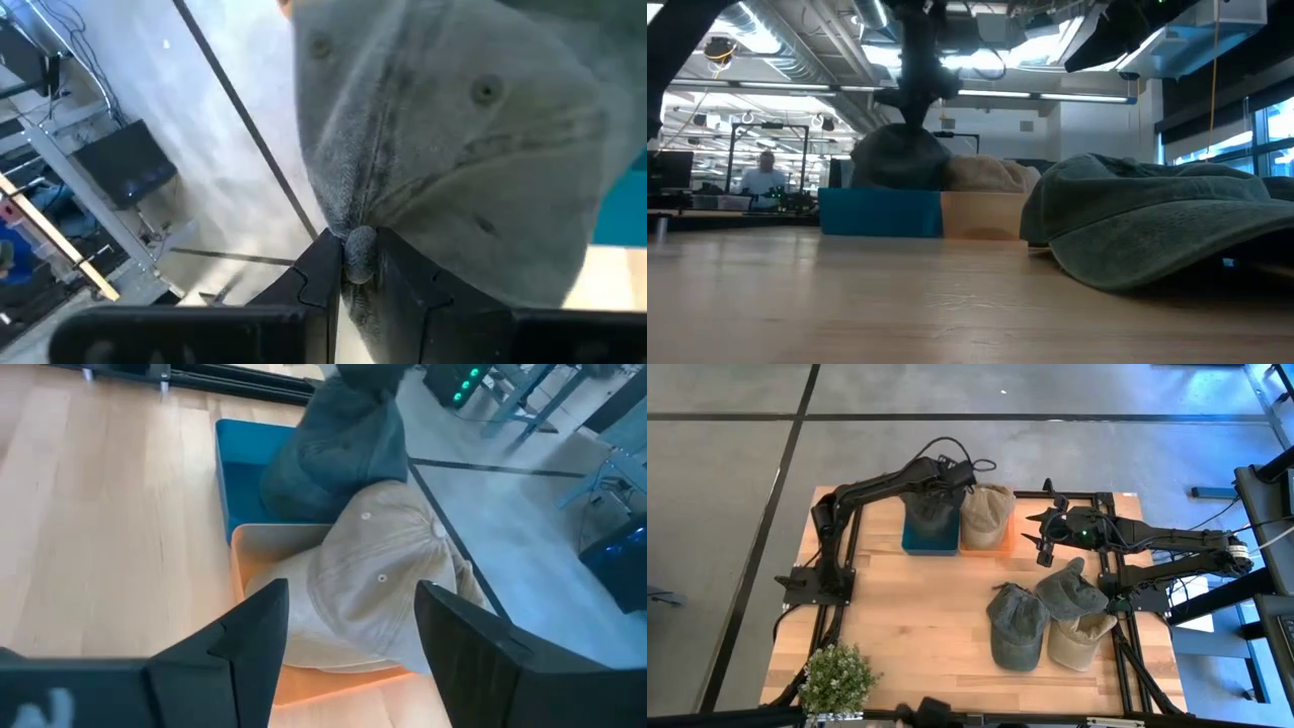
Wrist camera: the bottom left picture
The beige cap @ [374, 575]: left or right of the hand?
right
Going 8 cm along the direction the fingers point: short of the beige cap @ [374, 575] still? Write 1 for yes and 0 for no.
1
